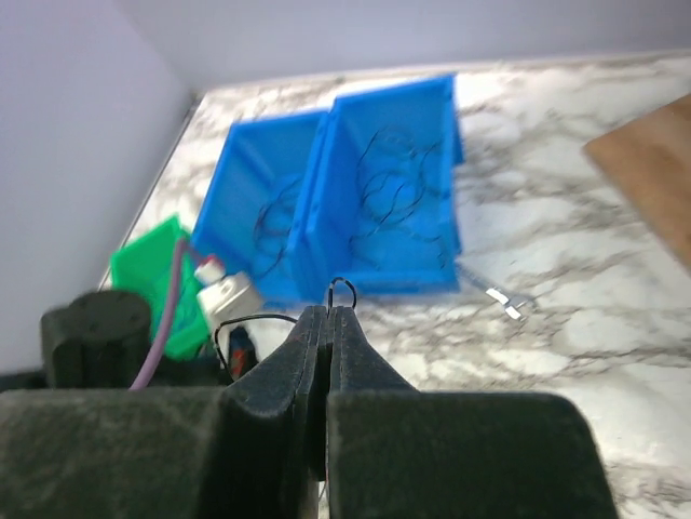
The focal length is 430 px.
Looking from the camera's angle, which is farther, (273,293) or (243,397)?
(273,293)

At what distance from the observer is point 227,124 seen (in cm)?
78.2

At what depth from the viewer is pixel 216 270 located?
14.64 inches

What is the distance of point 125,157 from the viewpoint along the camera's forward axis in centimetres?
78.5

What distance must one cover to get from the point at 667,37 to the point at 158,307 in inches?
30.41

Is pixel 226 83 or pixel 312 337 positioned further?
pixel 226 83

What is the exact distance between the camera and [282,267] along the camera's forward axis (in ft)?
1.920

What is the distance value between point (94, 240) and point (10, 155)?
0.596ft

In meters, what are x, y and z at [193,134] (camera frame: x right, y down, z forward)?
(-0.295, -0.242, 0.804)

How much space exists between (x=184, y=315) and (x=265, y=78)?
1.556 ft

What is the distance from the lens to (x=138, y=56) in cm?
78.7

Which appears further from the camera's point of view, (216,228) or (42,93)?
(42,93)

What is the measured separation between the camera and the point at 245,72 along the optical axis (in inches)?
31.74

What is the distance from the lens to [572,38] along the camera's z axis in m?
0.565

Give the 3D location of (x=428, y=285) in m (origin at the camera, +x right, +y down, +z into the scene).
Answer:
(0.084, 0.025, 0.447)

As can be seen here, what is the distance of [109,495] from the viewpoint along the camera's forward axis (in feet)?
0.096

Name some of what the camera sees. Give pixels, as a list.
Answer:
- black cable (330, 295)

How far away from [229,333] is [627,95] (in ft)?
1.799
